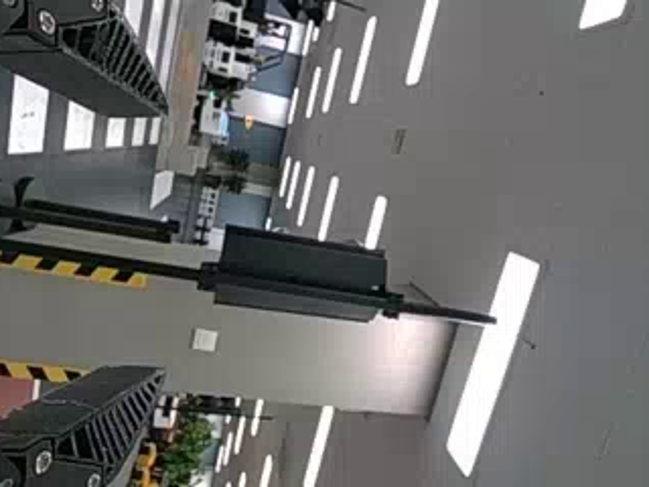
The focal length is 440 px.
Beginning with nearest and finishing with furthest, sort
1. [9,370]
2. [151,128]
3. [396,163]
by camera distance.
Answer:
1. [9,370]
2. [396,163]
3. [151,128]

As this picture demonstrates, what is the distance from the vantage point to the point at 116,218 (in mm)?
2550

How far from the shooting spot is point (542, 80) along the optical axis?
2.42m

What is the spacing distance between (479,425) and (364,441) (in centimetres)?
172.8

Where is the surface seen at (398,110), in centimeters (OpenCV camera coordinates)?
(76.1, -137.3, 451.3)

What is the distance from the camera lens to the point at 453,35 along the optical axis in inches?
140.85

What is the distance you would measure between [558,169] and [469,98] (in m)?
1.19

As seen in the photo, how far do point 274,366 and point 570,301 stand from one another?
5.274 feet

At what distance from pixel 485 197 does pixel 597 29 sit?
1.04m

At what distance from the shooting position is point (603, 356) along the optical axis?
1.74m

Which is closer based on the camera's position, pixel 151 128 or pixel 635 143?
pixel 635 143

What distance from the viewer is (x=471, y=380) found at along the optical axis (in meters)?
2.52

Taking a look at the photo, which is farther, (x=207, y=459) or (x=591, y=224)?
(x=207, y=459)

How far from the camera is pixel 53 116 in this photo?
8.699ft

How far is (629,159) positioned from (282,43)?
10.07m

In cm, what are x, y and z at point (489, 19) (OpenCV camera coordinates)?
(116.6, -158.6, 306.5)

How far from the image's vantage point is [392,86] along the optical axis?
4.79 m

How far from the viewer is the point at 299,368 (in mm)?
2630

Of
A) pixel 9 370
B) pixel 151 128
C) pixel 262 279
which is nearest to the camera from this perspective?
pixel 262 279

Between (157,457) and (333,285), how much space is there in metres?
9.01

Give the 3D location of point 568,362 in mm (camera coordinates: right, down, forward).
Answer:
(1061, 517, 1890)

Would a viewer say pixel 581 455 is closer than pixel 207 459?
Yes

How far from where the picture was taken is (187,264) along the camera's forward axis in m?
2.42
